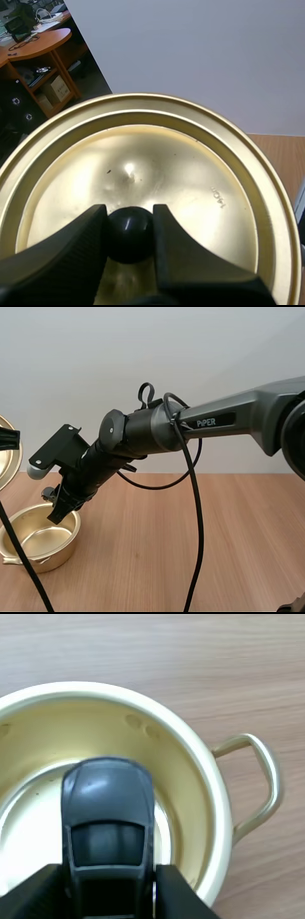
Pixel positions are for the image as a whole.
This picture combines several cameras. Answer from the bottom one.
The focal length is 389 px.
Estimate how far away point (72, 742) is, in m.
0.267
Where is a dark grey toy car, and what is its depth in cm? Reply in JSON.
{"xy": [106, 869], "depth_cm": 10.2}
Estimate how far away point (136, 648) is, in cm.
34.7
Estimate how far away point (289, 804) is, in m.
0.300
